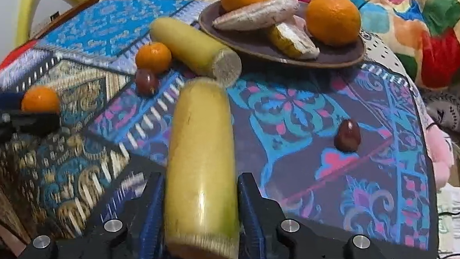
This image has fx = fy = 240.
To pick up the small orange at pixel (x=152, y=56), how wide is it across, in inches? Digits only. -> 1.3
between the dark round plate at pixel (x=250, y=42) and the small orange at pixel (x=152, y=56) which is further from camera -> dark round plate
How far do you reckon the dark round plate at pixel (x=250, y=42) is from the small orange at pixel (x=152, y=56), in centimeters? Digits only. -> 10.4
